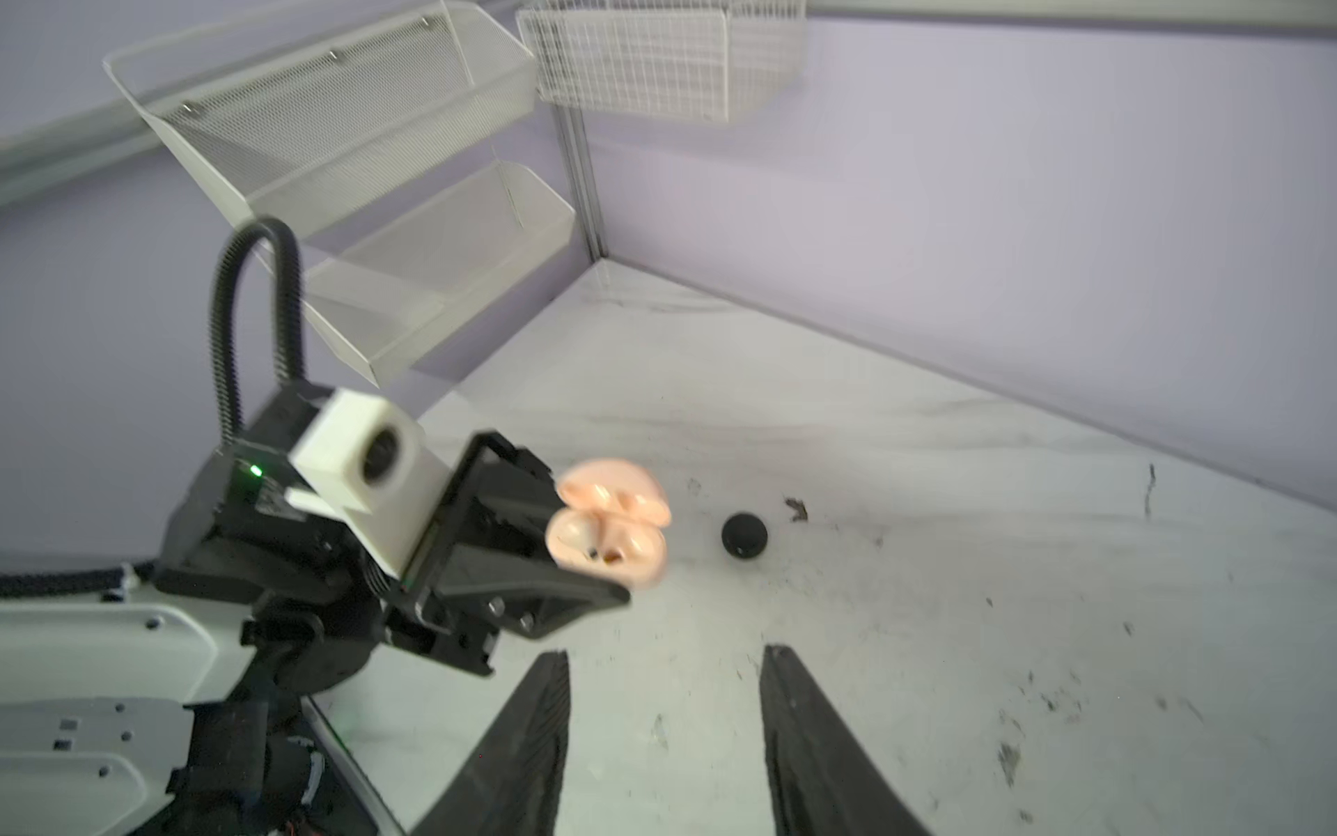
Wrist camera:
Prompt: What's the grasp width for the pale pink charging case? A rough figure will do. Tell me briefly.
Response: I'd say 40 millimetres.

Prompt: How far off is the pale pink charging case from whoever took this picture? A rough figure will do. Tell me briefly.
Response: The camera is 185 millimetres from the pale pink charging case.

